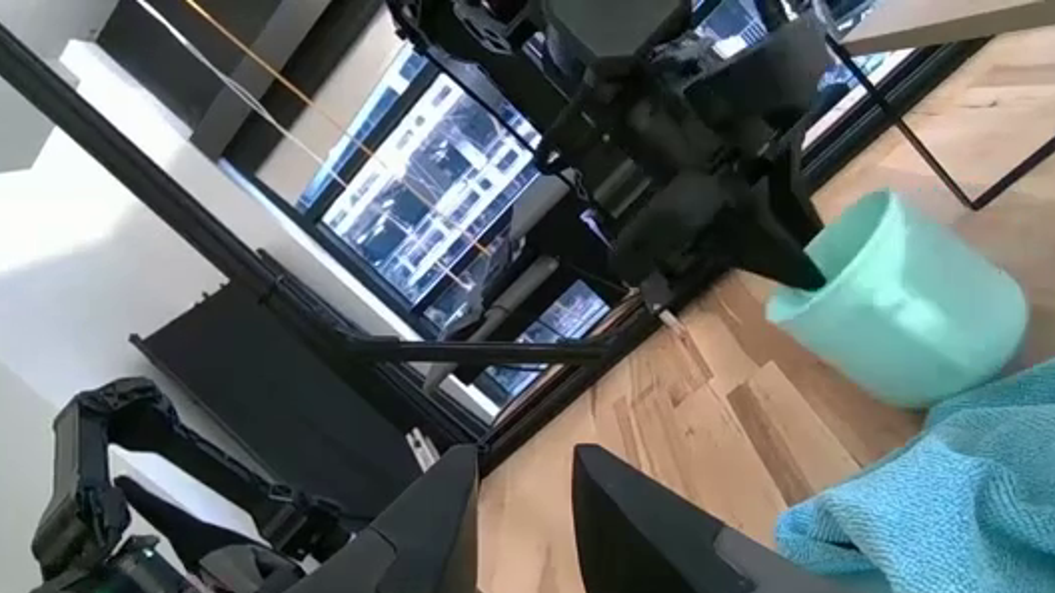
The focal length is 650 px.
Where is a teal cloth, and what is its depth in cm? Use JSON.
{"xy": [962, 522], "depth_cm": 21.7}
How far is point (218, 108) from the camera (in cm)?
350.6
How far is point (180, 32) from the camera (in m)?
3.429
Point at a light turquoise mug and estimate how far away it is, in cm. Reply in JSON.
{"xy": [912, 320], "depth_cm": 30.8}
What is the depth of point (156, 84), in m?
3.496
